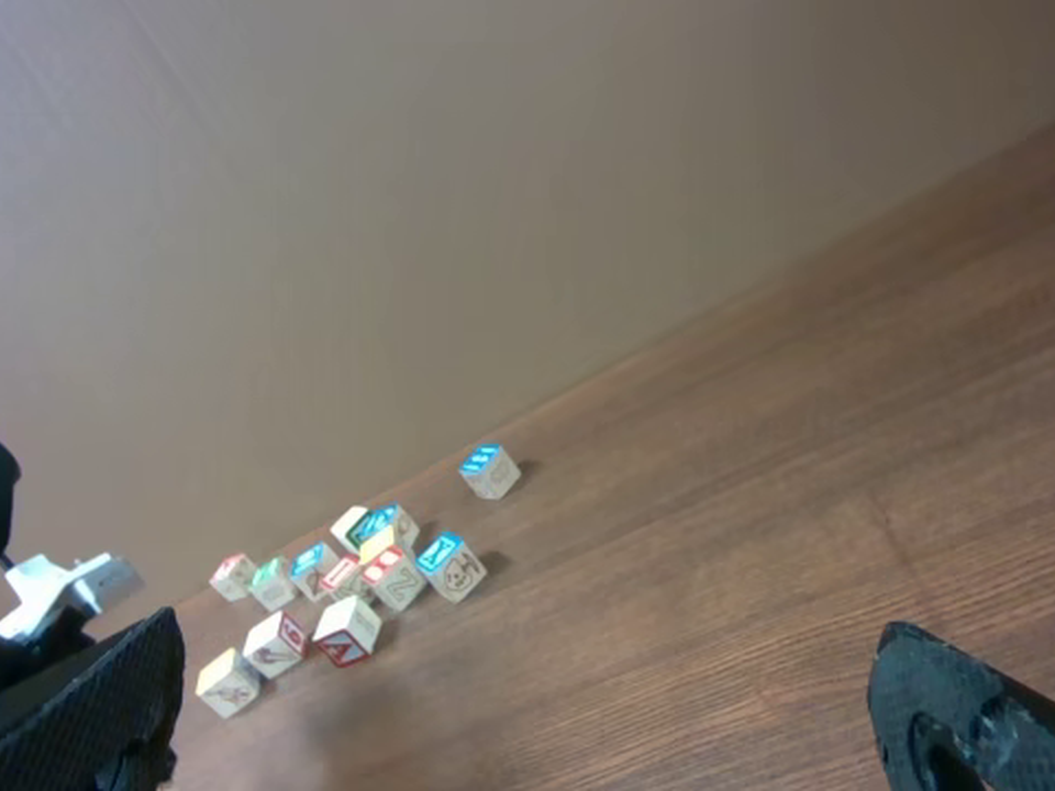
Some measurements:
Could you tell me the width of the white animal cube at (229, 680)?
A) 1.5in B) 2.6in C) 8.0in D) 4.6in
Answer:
A) 1.5in
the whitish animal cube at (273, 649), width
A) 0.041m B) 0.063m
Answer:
A) 0.041m
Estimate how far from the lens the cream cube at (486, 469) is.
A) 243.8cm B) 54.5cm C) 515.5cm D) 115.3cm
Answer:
B) 54.5cm
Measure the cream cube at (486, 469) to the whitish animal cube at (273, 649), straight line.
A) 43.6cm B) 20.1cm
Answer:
B) 20.1cm
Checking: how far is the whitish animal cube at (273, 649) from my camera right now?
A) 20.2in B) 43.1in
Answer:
A) 20.2in
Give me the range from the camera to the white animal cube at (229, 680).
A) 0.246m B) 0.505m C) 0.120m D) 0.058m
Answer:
B) 0.505m
